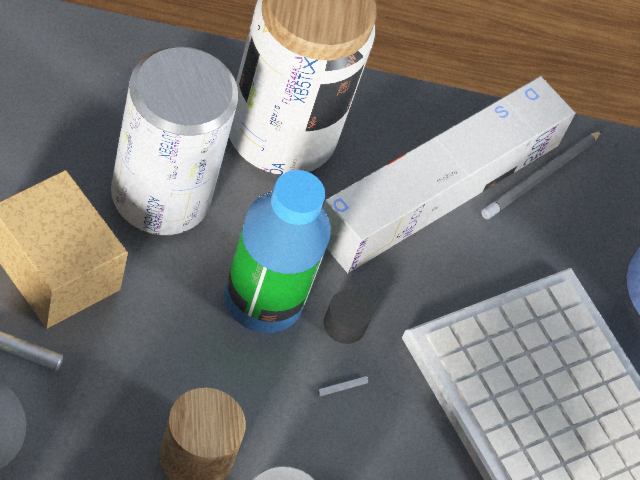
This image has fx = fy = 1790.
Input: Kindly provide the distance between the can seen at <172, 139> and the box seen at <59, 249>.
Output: Straight line: 9.8 centimeters.
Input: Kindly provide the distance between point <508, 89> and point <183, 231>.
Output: Straight line: 136.8 centimeters.
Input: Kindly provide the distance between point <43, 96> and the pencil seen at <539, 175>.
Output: Straight line: 34.3 centimeters.
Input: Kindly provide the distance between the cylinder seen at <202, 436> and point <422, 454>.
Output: Straight line: 15.3 centimeters.
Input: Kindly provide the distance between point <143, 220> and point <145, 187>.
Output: Straight line: 3.6 centimeters.
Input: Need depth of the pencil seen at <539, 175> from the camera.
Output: 124.0 centimeters or so.
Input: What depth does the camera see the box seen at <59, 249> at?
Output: It's roughly 108.8 centimeters from the lens.
